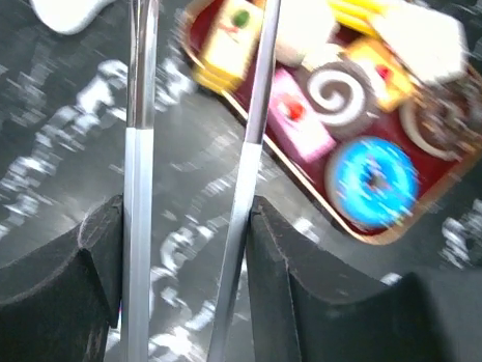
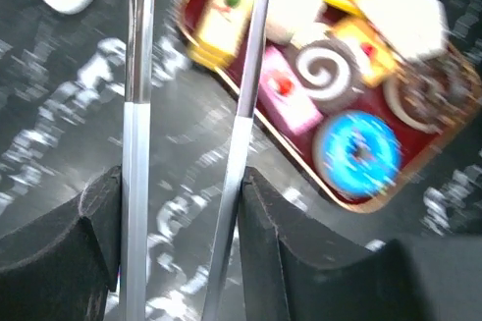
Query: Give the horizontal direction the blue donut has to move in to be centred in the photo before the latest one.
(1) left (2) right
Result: (1)
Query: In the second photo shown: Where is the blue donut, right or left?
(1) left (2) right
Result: (2)
